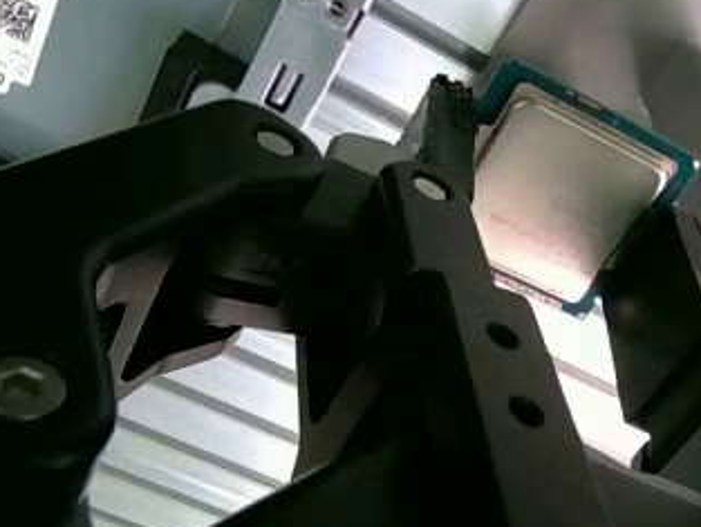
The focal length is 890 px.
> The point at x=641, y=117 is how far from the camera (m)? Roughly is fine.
~0.36 m
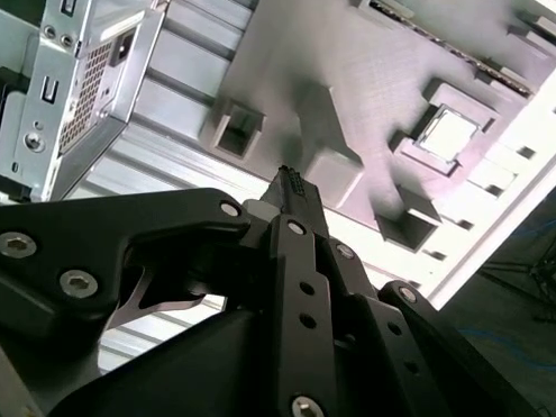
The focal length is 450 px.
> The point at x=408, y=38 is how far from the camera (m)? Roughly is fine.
~0.33 m
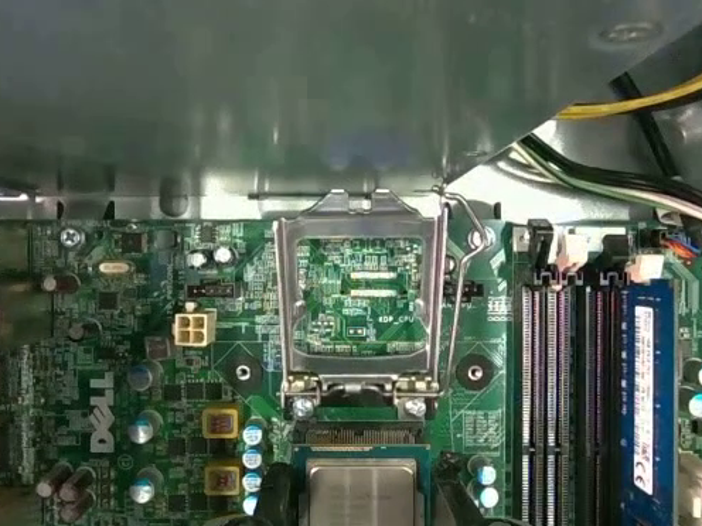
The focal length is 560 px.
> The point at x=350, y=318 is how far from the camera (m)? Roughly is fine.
~0.18 m
